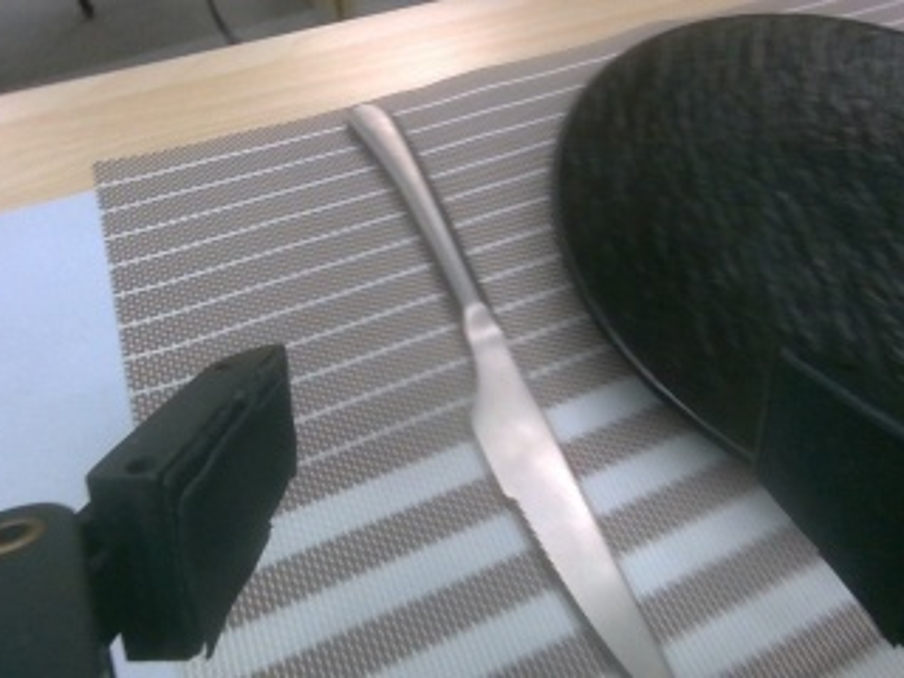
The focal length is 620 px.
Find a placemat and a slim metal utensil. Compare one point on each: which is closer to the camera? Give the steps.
Placemat: pixel (269, 252), depth ≈ 20.8 cm
Slim metal utensil: pixel (512, 433), depth ≈ 17.8 cm
Compare the depths: 17.8 < 20.8
Answer: slim metal utensil
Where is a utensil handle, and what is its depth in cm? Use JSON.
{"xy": [371, 122], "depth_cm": 23.6}
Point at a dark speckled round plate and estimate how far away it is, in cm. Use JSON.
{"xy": [809, 199], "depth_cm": 21.7}
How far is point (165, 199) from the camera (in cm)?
21.7
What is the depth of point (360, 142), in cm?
23.6
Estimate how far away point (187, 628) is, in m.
0.068
